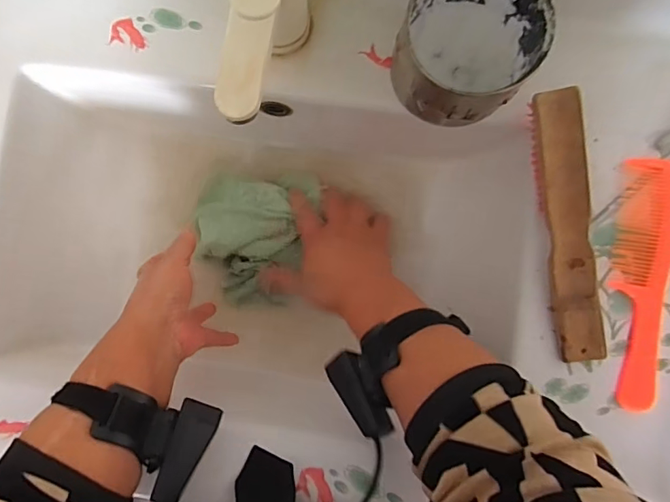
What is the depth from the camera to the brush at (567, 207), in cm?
37.6
